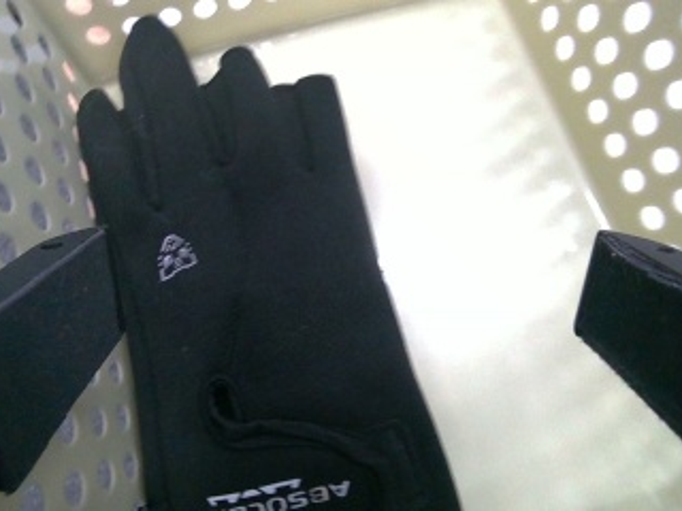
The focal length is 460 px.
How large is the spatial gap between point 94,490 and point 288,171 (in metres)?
0.105

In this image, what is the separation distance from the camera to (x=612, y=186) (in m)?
0.182

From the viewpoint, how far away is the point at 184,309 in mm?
140

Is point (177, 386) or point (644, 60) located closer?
point (177, 386)

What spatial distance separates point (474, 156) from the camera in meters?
0.193

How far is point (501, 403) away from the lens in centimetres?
16.7

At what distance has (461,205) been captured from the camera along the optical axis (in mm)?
187

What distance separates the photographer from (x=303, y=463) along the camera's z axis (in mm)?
126

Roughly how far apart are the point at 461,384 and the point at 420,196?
0.073m

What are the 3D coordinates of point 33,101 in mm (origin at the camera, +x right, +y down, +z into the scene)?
(-100, -50, 145)

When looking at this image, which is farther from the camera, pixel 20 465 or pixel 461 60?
pixel 461 60

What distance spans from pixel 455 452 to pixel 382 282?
0.216ft

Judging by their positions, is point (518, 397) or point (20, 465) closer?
point (20, 465)

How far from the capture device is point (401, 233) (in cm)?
18.2

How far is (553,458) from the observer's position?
0.163 metres

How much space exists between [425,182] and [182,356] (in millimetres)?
114

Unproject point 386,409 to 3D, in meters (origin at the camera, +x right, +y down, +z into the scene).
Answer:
(0.013, 0.044, 0.133)

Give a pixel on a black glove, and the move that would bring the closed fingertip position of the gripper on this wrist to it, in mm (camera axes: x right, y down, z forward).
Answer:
(275, 299), offset (-20, 18, 33)
